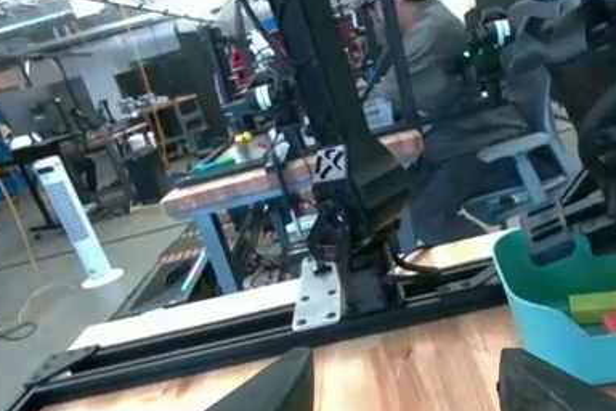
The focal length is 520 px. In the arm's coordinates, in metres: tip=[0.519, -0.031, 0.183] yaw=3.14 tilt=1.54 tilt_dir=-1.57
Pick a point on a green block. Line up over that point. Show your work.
Green block: at (591, 304)
Spot straight below the gripper: below the picture
Offset right in the picture ~ 0.147 m
Offset up in the picture ~ 0.307 m
Picture right, in the arm's axes = (cos(yaw), sin(yaw)) = (cos(3.14), sin(3.14)) = (-1.000, 0.002)
Picture up, in the arm's axes = (-sin(yaw), cos(yaw)) = (-0.002, -1.000)
Move = offset right * picture right + offset up * picture up = 0.147 * (-1.000, 0.002) + 0.307 * (-0.002, -1.000) = (-0.148, -0.307) m
Goal = tip + move = (0.519, -0.031) + (-0.148, -0.307) = (0.371, -0.338) m
Distance to move = sqrt((-0.148)**2 + (-0.307)**2) = 0.341 m
Lined up before the move (within 0.02 m)? 0.341 >= 0.02, so no
